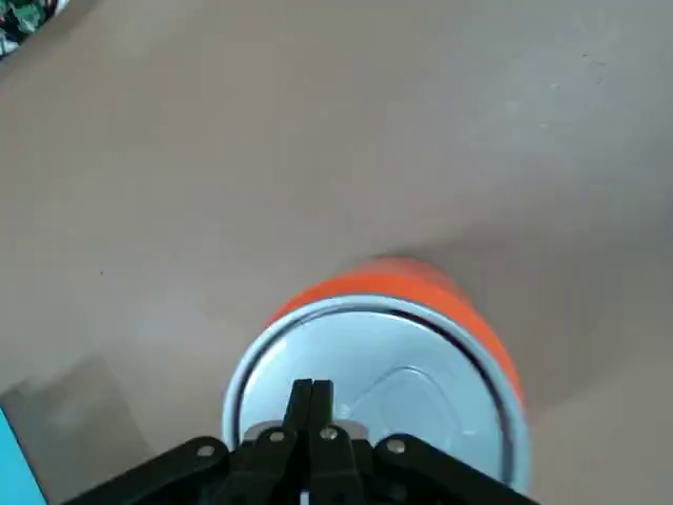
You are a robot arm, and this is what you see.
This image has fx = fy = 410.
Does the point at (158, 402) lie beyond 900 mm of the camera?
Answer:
no
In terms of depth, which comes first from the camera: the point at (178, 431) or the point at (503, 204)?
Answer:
the point at (503, 204)
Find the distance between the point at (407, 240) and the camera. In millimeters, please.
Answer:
406 mm
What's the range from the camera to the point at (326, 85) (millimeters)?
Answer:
417 mm
